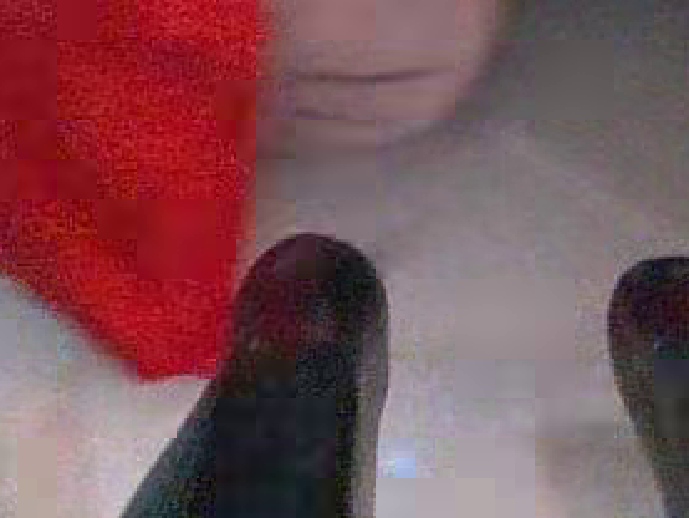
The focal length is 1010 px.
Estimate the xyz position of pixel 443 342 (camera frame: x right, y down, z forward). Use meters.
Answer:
(0.064, 0.053, 0.648)

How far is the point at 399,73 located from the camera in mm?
585

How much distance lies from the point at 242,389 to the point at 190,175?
0.44 m

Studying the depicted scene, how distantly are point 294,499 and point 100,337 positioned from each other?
1.795ft

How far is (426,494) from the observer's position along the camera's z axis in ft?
2.09

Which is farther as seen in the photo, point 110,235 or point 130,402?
point 130,402

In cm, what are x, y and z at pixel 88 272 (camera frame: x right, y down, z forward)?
(-14.0, 0.7, 55.0)

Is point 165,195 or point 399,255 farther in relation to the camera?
point 399,255

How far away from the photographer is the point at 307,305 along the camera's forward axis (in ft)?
0.27

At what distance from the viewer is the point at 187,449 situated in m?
0.07

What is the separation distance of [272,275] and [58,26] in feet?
1.18

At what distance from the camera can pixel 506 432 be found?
0.64 meters

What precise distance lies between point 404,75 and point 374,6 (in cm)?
9.1

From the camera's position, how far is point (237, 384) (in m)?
0.07

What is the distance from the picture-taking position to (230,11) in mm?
422

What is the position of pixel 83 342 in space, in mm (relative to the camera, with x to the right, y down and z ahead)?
(-170, 53, 658)

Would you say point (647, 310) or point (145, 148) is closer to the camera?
point (647, 310)

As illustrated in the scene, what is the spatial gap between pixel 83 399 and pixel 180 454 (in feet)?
2.01

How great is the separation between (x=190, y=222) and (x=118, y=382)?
0.17 meters

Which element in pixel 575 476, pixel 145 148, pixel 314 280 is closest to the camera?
pixel 314 280

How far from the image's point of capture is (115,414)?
65.2 centimetres

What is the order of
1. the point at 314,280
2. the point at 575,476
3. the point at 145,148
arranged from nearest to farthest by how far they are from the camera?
the point at 314,280
the point at 145,148
the point at 575,476

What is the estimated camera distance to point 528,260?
25.71 inches
